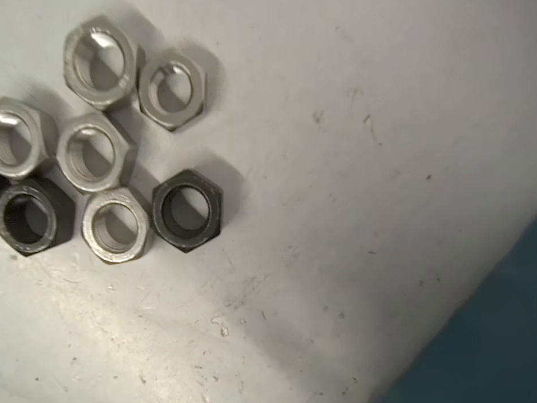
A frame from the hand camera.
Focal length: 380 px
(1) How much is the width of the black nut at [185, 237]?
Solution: 2.4 centimeters.
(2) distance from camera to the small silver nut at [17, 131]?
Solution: 13.7 centimeters.
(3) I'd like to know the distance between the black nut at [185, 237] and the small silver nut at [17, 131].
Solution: 7.2 centimeters.
